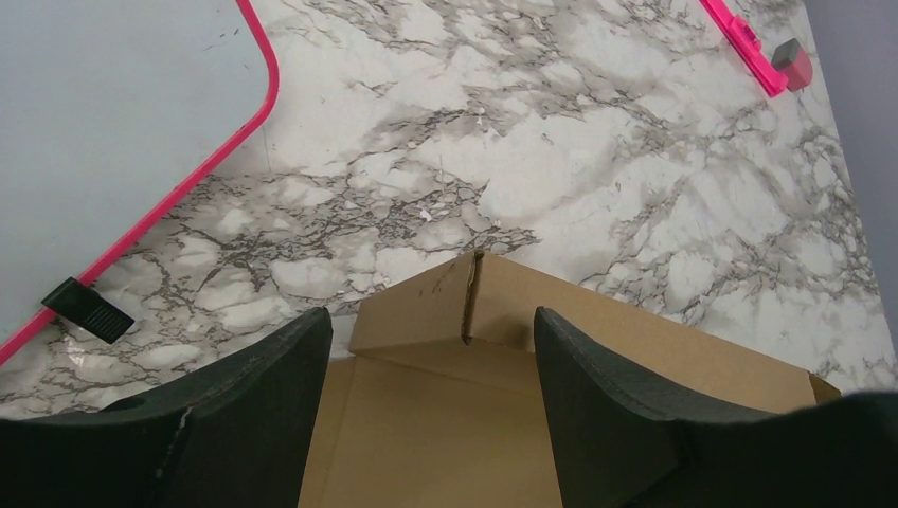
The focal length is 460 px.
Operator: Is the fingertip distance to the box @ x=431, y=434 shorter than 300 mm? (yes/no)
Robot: Yes
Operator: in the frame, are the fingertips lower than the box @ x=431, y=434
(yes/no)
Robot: No
